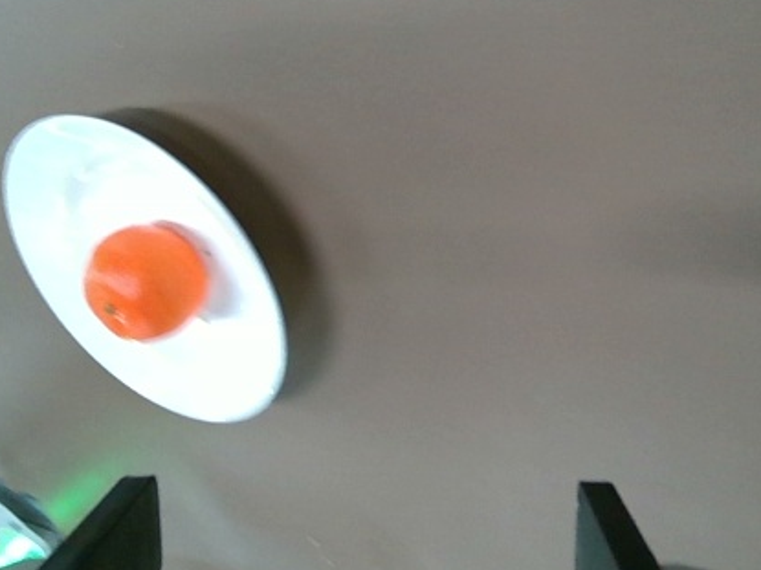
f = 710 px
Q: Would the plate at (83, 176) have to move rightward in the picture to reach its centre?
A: yes
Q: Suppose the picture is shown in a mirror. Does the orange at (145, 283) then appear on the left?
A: no
